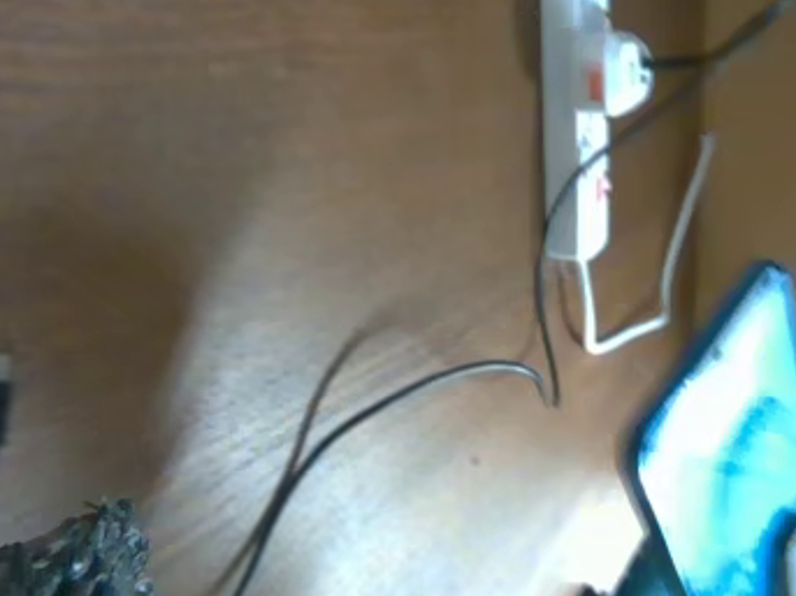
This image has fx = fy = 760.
Suppose a lens blur is added that grows stronger with distance from the camera. Which of the white adapter at column 595, row 73 or the phone at column 725, row 460 would be less blurred?
(A) the white adapter
(B) the phone
Answer:
B
Say someone nudges the white adapter at column 595, row 73 straight away from the middle of the picture. Would it slide right or left?
(A) right
(B) left
Answer:
A
Which of the phone at column 725, row 460 or the white adapter at column 595, row 73 survives longer if the picture is cropped downward from its top?
(A) the phone
(B) the white adapter
Answer:
A
To push the white adapter at column 595, row 73 away from the gripper, which side of it should your hand go on, left or right, as seen from the camera?
(A) left
(B) right
Answer:
A
In a camera frame with z pointing forward, is the z-offset from the white adapter at column 595, row 73 to the phone at column 725, row 460 positive or negative?
(A) positive
(B) negative
Answer:
B
